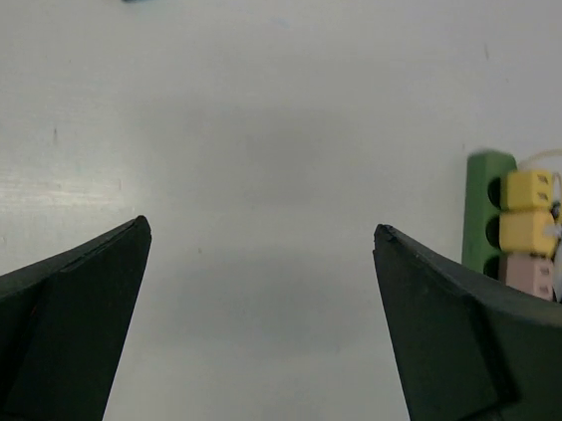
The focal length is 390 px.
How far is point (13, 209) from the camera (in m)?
0.329
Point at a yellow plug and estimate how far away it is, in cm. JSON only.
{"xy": [527, 189], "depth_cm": 40.0}
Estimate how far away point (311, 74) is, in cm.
42.7
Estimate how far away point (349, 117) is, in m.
0.434
